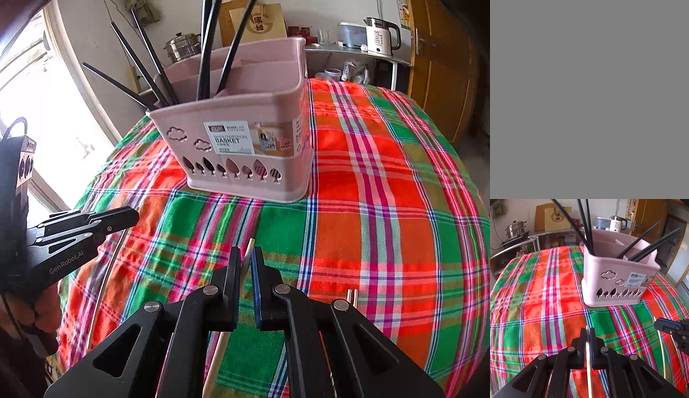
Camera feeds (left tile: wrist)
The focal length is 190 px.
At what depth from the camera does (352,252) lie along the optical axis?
5.32 inches

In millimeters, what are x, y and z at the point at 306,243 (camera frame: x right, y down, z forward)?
(54, 32, 154)

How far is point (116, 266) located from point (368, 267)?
0.265 m

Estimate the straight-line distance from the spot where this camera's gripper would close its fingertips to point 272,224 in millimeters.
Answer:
53

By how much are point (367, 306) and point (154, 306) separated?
144 millimetres

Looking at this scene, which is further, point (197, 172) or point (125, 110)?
point (125, 110)

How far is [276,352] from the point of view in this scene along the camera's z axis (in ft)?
0.351

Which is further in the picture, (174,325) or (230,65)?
(230,65)

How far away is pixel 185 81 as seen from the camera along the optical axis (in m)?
0.157

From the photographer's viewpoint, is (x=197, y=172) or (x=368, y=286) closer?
(x=368, y=286)

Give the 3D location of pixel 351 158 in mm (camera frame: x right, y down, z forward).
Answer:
(129, -56, 194)

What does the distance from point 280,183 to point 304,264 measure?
2.98 inches

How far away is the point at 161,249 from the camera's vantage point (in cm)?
18.4

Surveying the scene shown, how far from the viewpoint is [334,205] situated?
165 mm

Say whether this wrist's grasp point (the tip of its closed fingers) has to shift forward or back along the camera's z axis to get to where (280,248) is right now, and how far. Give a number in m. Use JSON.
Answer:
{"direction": "forward", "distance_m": 0.028}

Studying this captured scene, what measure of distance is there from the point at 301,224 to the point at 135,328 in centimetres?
14.9

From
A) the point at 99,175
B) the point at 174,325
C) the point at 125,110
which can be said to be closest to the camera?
the point at 174,325

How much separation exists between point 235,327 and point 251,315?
7.2 centimetres

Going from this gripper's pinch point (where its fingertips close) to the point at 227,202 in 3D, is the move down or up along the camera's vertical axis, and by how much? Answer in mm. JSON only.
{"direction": "up", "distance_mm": 39}

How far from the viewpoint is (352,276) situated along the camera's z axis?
4.92 inches

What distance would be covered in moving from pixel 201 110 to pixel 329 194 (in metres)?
0.140

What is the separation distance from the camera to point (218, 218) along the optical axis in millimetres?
190

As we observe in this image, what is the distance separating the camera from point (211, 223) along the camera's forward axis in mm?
189

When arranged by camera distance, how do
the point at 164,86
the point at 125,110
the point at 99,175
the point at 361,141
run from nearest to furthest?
the point at 164,86 < the point at 361,141 < the point at 99,175 < the point at 125,110

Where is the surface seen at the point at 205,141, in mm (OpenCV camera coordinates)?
(-34, -57, 159)

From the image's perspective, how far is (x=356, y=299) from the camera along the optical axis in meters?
0.113

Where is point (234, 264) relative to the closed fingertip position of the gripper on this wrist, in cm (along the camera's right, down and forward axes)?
(-0.6, -0.5, -2.9)
